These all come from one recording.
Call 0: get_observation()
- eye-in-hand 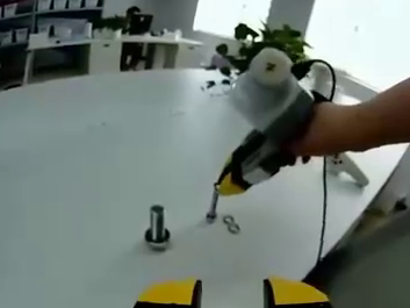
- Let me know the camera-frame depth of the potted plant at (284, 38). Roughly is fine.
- 94 cm
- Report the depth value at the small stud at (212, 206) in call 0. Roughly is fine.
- 38 cm
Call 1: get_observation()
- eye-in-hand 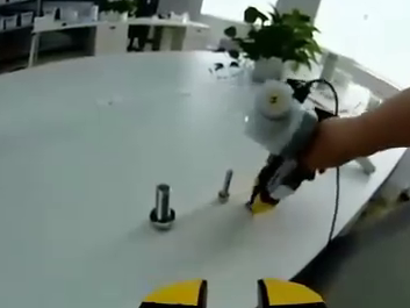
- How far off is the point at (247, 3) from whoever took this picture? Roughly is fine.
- 326 cm
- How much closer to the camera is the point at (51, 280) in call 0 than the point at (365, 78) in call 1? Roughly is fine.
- 189 cm
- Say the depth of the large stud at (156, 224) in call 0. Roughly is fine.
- 31 cm
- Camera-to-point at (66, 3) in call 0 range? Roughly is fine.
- 382 cm
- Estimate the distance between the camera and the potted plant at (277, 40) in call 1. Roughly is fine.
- 92 cm
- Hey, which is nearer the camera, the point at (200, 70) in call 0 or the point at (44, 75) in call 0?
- the point at (200, 70) in call 0
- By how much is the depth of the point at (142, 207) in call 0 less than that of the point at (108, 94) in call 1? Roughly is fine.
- 29 cm
